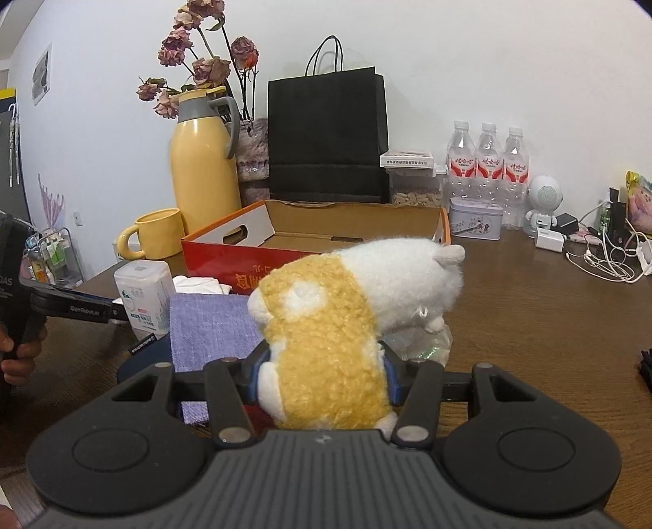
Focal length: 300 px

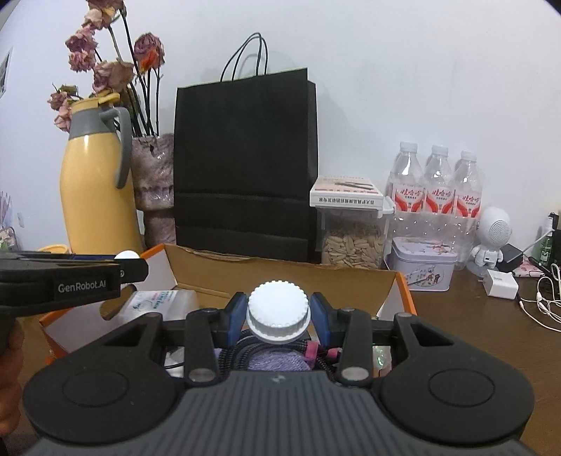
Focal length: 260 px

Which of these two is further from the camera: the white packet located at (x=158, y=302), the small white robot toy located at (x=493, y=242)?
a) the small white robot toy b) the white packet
a) the small white robot toy
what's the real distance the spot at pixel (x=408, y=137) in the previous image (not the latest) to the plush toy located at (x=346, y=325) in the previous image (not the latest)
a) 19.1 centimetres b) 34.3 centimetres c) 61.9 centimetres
c) 61.9 centimetres
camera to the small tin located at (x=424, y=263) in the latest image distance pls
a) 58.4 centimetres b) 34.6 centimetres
b) 34.6 centimetres
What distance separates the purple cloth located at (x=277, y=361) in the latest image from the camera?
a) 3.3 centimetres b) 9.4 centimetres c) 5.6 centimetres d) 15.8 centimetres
d) 15.8 centimetres
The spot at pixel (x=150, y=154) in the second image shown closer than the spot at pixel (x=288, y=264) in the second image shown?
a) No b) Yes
a) No
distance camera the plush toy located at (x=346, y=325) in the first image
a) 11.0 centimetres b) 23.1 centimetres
a) 11.0 centimetres
